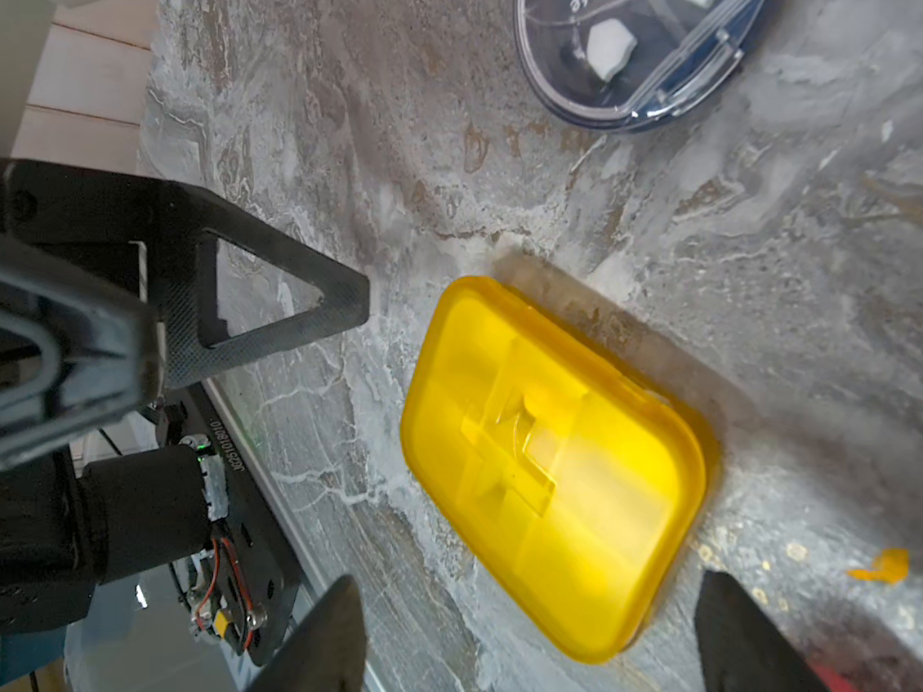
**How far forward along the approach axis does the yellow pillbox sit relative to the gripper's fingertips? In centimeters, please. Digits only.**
5.1

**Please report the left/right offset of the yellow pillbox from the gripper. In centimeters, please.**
right 0.3

